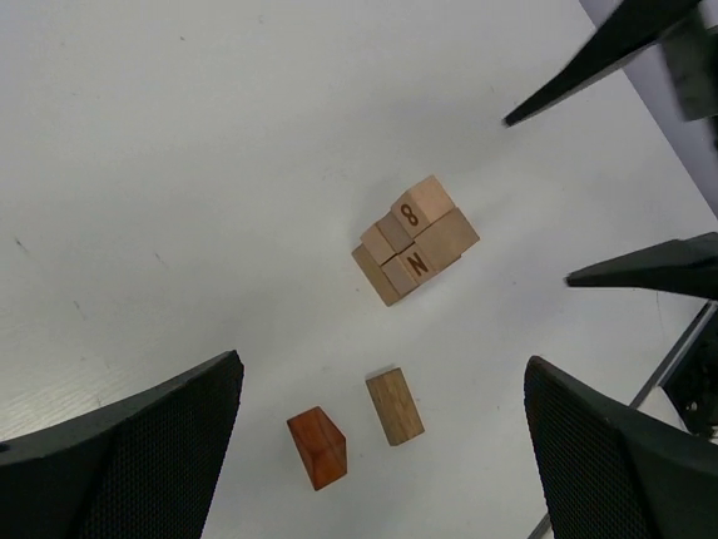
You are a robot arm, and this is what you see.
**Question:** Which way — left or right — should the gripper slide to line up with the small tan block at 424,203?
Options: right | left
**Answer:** right

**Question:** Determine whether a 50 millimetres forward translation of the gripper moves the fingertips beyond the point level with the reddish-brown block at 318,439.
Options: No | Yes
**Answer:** No

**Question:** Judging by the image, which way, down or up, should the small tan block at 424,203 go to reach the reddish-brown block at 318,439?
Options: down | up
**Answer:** down

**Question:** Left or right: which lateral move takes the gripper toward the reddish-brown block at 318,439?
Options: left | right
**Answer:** left

